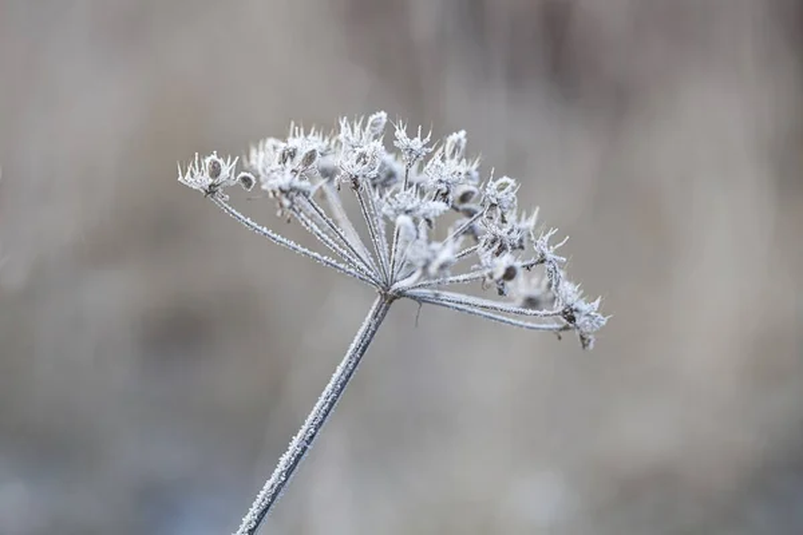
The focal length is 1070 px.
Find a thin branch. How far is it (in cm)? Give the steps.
Pixel: (288, 242)
Endpoints: (209, 197), (372, 285)
Span in pixels = sqrt((372 - 209)**2 + (285 - 197)**2) = 185 px
Actual span ~ 3.0 cm
Distance = focal length * actual span / span in pixels = 1070 * 3.0 / 185 = 17.4 cm
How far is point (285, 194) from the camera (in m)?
0.164
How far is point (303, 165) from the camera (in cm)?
17.3
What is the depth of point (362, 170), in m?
0.177
